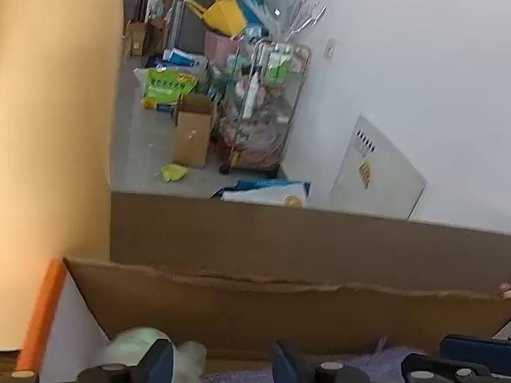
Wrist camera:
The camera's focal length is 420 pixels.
the cardboard box at pixel (194,114) depth (from camera) (meters): 1.9
